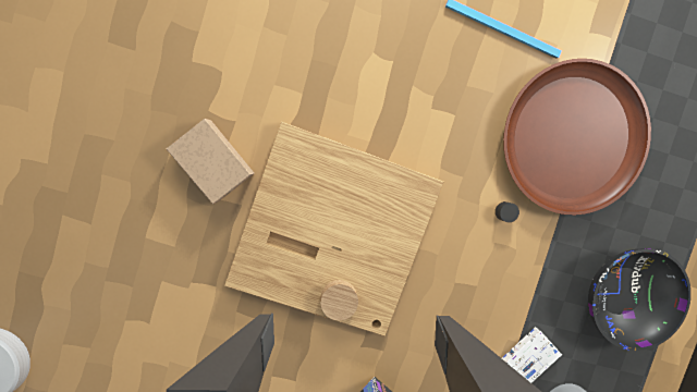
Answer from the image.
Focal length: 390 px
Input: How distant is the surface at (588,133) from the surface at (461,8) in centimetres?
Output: 23.3
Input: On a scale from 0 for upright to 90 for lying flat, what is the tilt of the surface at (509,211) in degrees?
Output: 89
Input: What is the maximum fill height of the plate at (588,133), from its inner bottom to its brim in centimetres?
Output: 1.3
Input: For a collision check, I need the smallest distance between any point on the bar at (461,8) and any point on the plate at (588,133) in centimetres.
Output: 1.1
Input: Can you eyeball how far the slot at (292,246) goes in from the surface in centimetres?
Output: 1.3
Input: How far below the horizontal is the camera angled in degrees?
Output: 82
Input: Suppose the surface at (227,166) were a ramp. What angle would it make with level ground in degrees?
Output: 0
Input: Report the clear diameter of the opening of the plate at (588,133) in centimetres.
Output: 19.0
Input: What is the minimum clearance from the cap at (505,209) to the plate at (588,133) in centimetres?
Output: 1.7
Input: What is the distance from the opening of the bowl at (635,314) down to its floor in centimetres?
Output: 3.4
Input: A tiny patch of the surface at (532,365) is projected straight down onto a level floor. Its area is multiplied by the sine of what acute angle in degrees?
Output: 90
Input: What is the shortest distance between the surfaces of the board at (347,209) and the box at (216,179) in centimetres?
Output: 1.2
